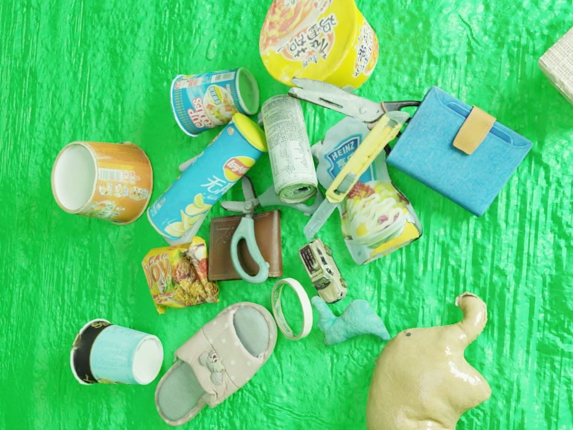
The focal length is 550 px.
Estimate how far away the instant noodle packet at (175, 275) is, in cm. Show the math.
Edges: (171, 246), (189, 306)
True size across the line of sight ≈ 10.1 cm
Size in the image = √((189 - 171)² + (306 - 246)²) = 63 px
Distance from the camera = focal length · true size / size in the image = 550 · 10.1 / 63 = 88.2 cm
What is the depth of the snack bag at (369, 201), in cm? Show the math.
Edges: (330, 127), (392, 251)
True size across the line of sight ≈ 18.3 cm
Size in the image = √((392 - 330)² + (251 - 127)²) = 139 px
Distance from the camera = focal length · true size / size in the image = 550 · 18.3 / 139 = 72.4 cm
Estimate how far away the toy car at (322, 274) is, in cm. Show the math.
Edges: (309, 242), (338, 301)
True size across the line of sight ≈ 9.0 cm
Size in the image = √((338 - 309)² + (301 - 242)²) = 66 px
Distance from the camera = focal length · true size / size in the image = 550 · 9.0 / 66 = 75.0 cm
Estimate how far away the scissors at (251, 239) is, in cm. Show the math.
Edges: (318, 190), (251, 283)
True size across the line of sight ≈ 16.2 cm
Size in the image = √((318 - 251)² + (283 - 190)²) = 115 px
Distance from the camera = focal length · true size / size in the image = 550 · 16.2 / 115 = 77.5 cm
